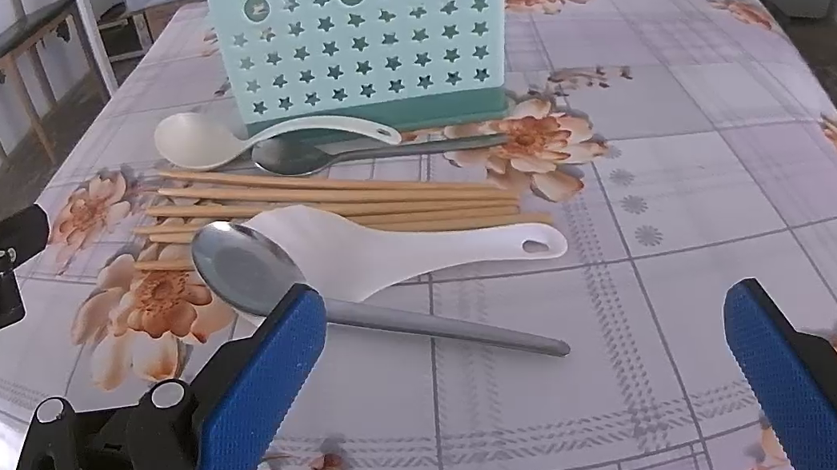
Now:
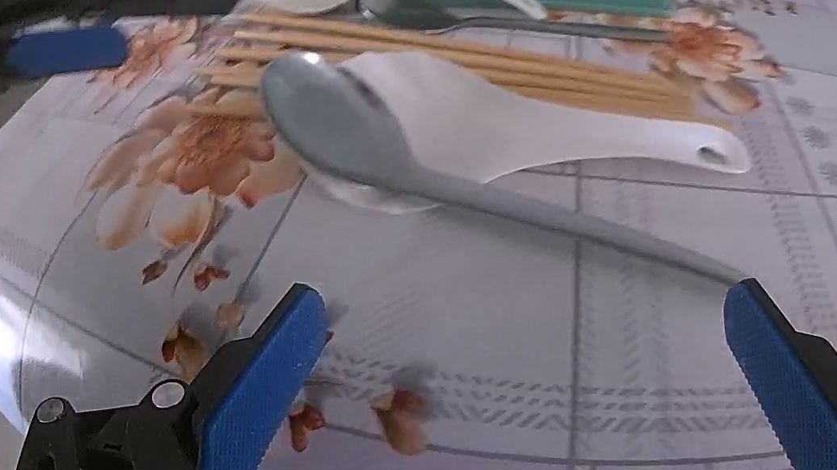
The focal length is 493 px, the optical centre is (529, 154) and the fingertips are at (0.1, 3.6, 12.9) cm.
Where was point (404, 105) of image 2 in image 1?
[295, 250]
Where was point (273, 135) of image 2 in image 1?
[207, 285]
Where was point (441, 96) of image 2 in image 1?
[321, 239]
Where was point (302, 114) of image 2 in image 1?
[224, 272]
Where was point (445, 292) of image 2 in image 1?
[344, 385]
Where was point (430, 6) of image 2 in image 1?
[307, 148]
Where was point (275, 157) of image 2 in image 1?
[212, 301]
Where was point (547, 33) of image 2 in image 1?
[403, 156]
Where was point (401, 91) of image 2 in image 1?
[291, 239]
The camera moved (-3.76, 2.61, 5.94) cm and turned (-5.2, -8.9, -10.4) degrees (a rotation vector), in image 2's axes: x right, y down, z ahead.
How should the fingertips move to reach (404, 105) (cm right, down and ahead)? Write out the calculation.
Match in image 1: (295, 250)
Lens distortion: too large to triangulate
Estimated depth: about 18.3 cm
Right of the camera: about -4.8 cm
Down from the camera: about -1.9 cm
Offset = (right, down, depth) - fingertips = (-4.8, -1.9, 18.3) - (0.1, 3.6, 12.9) = (-4.9, -5.5, 5.4) cm
Would closing now pinch that exact spot? no
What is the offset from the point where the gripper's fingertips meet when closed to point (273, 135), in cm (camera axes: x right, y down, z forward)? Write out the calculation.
Match in image 1: (207, 285)
Lens distortion: too large to triangulate
Estimated depth: about 18.3 cm
Right of the camera: about -10.5 cm
Down from the camera: about -0.8 cm
Offset = (right, down, depth) - fingertips = (-10.5, -0.8, 18.3) - (0.1, 3.6, 12.9) = (-10.6, -4.4, 5.4) cm
Would closing now pinch that exact spot? no
